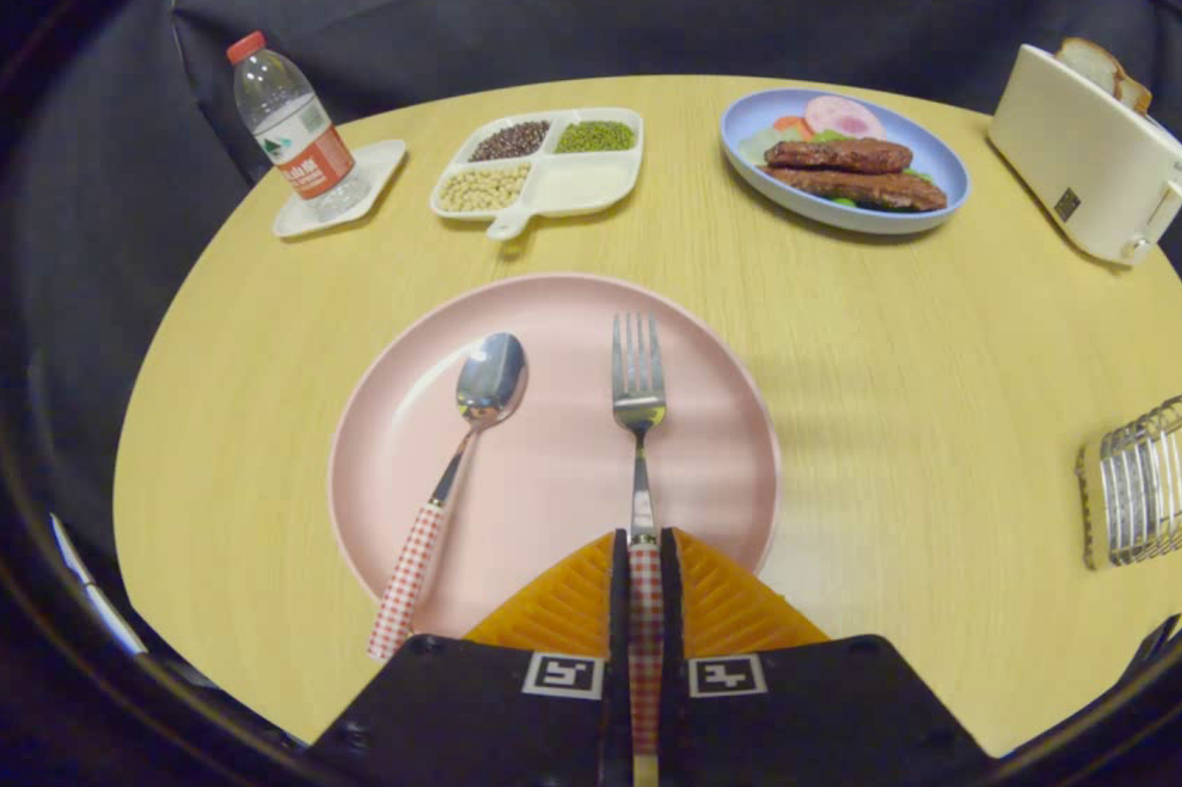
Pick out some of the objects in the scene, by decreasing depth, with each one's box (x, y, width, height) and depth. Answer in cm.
1. blue plate: [721, 87, 249, 148]; 35.3 cm
2. white divided tray: [430, 108, 214, 132]; 31.2 cm
3. grilled sausage: [765, 138, 147, 36]; 27.5 cm
4. grilled sausage: [763, 166, 184, 45]; 26.0 cm
5. silver spoon: [367, 333, 160, 328]; 21.7 cm
6. pink plate: [329, 274, 450, 363]; 19.6 cm

